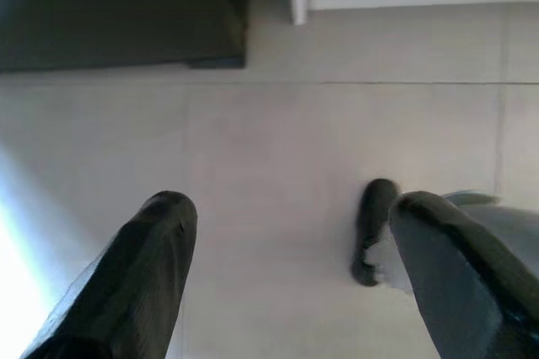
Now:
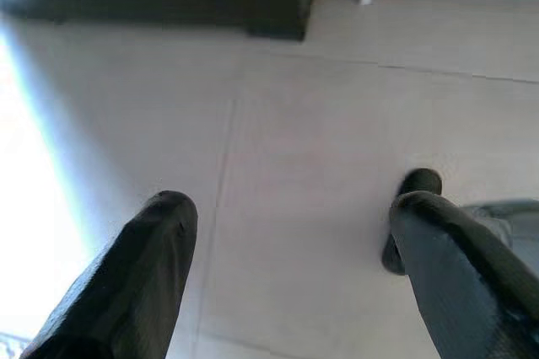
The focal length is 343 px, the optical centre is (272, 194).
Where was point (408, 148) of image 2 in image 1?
[360, 160]
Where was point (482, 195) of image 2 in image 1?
hidden
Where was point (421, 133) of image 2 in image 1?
[370, 144]
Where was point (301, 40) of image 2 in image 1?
[242, 67]
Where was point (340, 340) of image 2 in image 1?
[321, 358]
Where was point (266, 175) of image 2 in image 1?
[225, 205]
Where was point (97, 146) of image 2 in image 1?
[50, 194]
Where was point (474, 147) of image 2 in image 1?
[422, 152]
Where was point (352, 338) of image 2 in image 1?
[332, 355]
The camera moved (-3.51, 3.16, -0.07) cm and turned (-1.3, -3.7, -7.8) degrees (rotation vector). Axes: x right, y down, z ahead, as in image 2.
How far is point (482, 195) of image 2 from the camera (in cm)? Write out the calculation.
In image 1: hidden, so can't triangulate
Depth ≈ 57.6 cm
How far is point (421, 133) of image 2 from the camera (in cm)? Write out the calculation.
In image 1: (370, 144)
Lens distortion: small
With the camera's turn undone = (370, 144) rotated by (1.3, 3.7, 7.8) degrees = (401, 151)
Shift in x = 401 − 421 = -20 px
Pixels from centre = 401 − 272 = 129 px
Depth = (focal length × move right − pixels from centre × move ahead) ÷ shift = (343 × (-3.51) − 129 × (-0.07)) ÷ (-20) = (-1203.93 − (-9.03)) ÷ (-20) = -1194.9 ÷ (-20) = 59.7 cm
